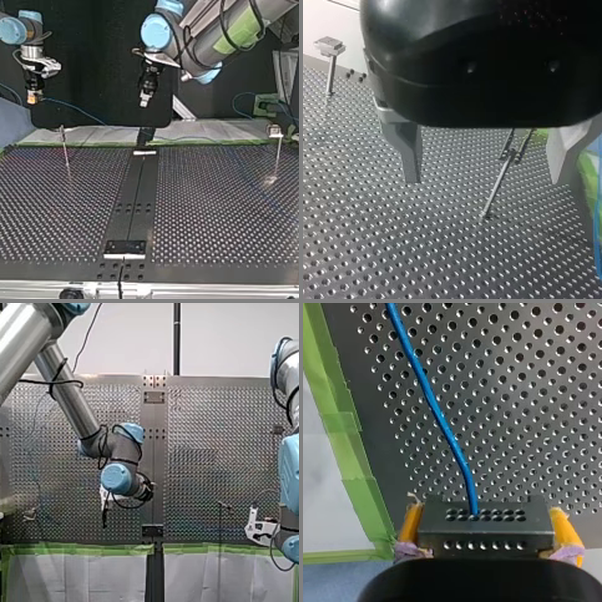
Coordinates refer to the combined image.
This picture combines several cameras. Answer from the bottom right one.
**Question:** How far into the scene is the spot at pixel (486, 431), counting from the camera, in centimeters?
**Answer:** 42.5

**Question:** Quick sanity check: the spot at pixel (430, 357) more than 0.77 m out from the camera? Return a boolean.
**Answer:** false

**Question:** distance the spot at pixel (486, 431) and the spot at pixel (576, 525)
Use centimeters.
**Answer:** 18.1

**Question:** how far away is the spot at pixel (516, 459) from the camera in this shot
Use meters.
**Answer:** 0.443

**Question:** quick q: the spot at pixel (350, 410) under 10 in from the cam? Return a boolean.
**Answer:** false

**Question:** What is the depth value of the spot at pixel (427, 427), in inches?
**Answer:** 17.0

